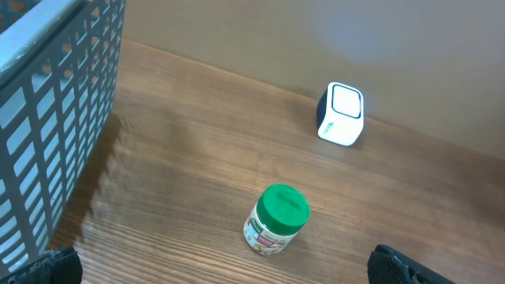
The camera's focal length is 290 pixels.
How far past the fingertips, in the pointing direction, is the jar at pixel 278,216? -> about 21.6 centimetres
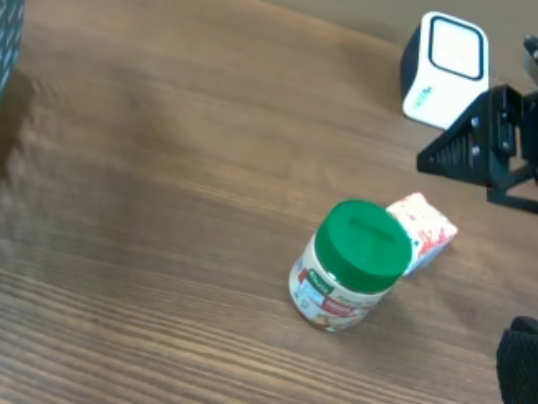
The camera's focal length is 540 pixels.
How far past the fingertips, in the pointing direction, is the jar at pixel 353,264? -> about 22.1 centimetres
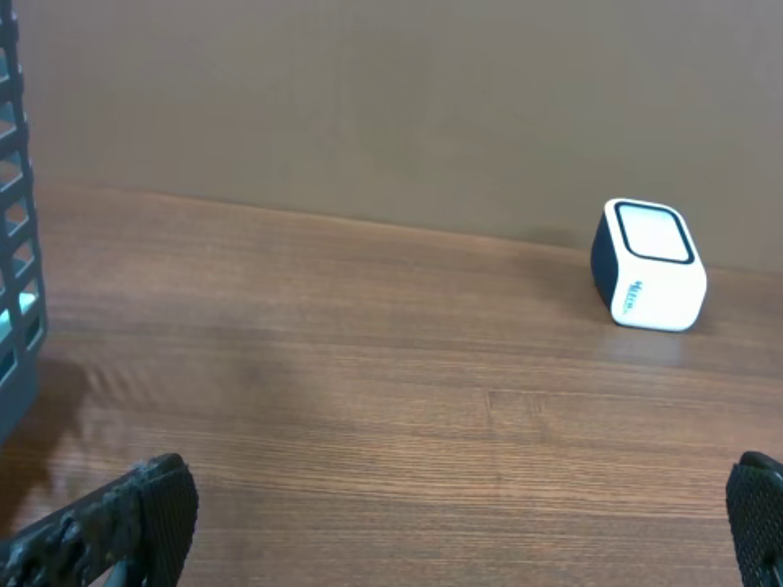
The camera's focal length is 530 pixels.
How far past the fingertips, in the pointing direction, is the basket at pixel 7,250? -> about 16.3 centimetres
